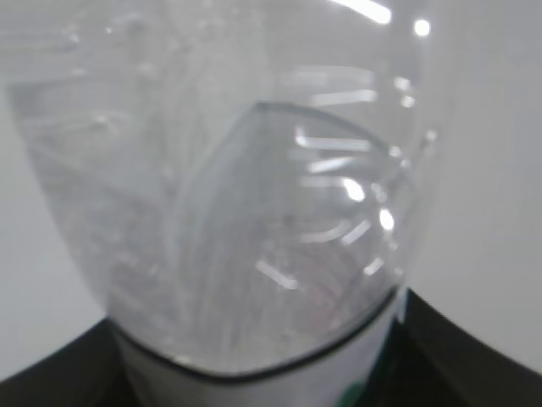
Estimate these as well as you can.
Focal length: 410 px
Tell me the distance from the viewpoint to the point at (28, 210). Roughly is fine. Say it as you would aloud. thirty-five centimetres
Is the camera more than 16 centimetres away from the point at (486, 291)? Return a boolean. true
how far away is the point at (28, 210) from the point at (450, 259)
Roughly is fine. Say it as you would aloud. thirty-five centimetres
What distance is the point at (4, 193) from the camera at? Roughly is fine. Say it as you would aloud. thirty-three centimetres
